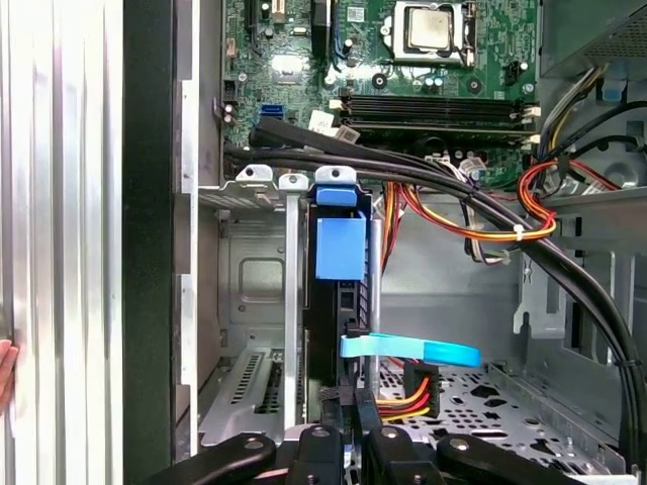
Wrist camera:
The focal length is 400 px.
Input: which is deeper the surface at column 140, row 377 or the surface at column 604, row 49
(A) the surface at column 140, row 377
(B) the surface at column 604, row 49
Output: B
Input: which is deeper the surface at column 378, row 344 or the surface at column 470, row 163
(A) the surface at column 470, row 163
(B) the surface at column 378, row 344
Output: A
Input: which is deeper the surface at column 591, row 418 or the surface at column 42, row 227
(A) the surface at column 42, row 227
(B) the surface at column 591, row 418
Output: A
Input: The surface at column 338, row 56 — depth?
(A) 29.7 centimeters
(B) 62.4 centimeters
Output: A
